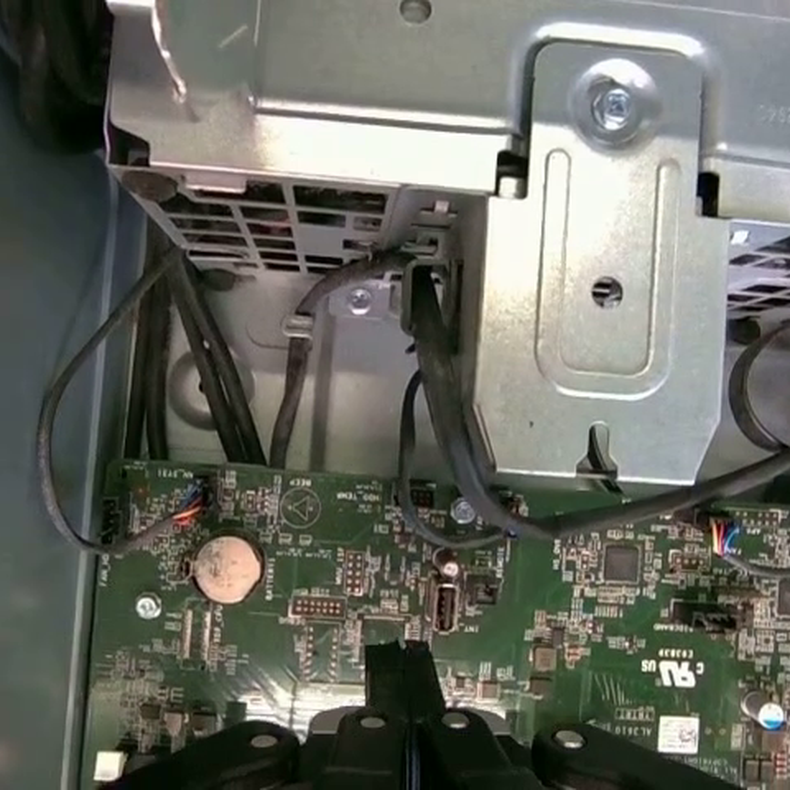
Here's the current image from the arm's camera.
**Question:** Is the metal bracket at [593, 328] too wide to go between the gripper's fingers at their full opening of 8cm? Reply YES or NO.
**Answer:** NO

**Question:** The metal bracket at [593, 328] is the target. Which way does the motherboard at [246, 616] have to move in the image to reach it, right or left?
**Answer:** right

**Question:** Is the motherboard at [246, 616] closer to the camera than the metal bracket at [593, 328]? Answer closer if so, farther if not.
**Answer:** farther

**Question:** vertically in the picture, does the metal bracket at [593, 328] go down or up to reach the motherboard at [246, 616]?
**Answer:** down

